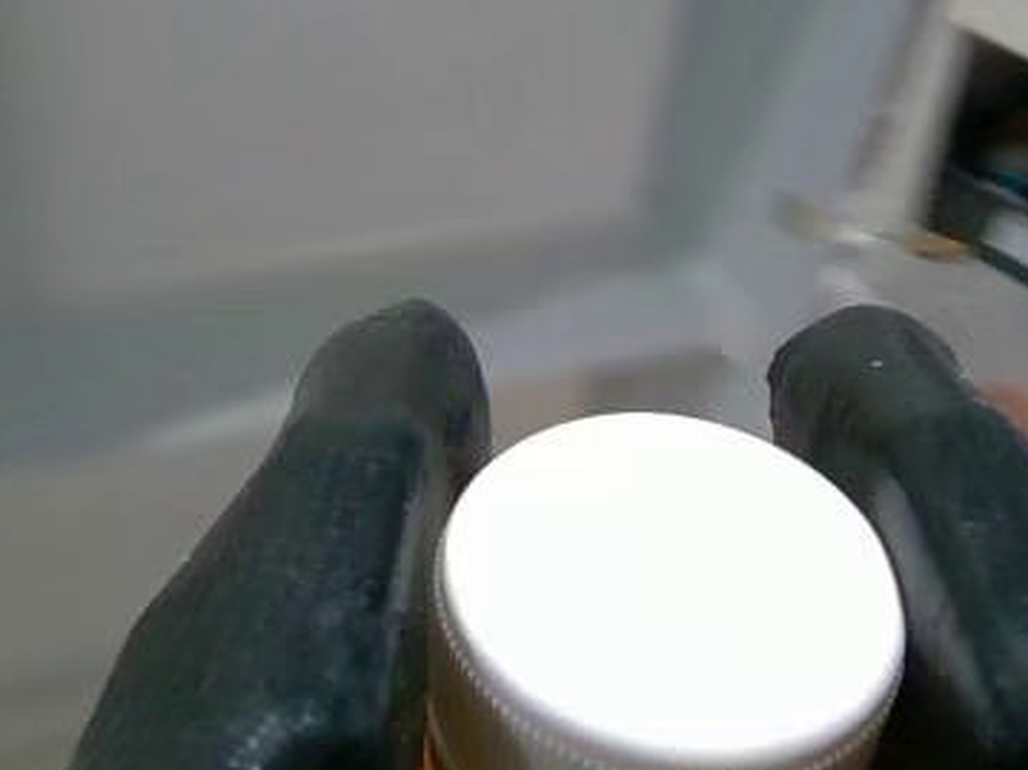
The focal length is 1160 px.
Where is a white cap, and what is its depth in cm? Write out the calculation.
Pixel: (668, 654)
Opposite edges: (436, 597), (872, 746)
Apparent span = √((872 − 436)² + (746 − 597)²) = 461 px
True span ≈ 2.6 cm
Distance from the camera = focal length × true span / apparent span = 1160 × 2.6 / 461 = 6.5 cm
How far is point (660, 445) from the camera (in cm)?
7.9
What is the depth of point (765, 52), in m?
0.41
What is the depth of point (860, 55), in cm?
37.9
